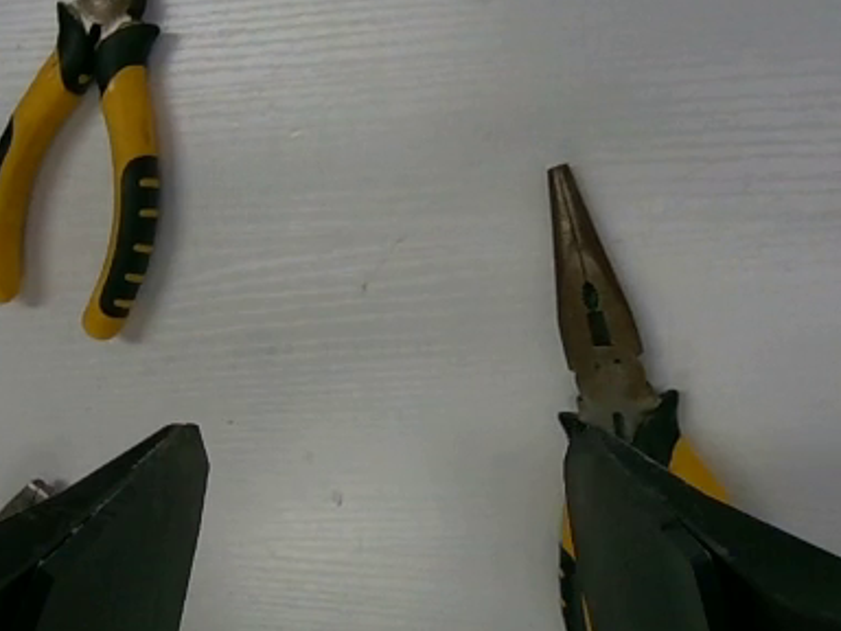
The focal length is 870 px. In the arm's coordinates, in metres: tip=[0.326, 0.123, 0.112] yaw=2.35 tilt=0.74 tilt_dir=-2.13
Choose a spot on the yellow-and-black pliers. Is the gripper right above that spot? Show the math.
Yellow-and-black pliers: pixel (108, 38)
Going straight down, the gripper lands at: (465, 343)
Error right in the image ≈ -0.104 m
Error up in the image ≈ 0.090 m
Image right, in the arm's axes = (cos(yaw), sin(yaw)) = (cos(2.35), sin(2.35)) = (-0.703, 0.711)
Image up, in the arm's axes = (-sin(yaw), cos(yaw)) = (-0.711, -0.703)
Move = error right * image right + error up * image up = -0.104 * (-0.703, 0.711) + 0.090 * (-0.711, -0.703) = (0.009, -0.137) m
Goal = tip + move = (0.326, 0.123) + (0.009, -0.137) = (0.335, -0.014) m
Length of the move = sqrt(0.009^2 + (-0.137)^2) = 0.137 m
Lined up (within 0.02 m)? 0.137 >= 0.02, so no
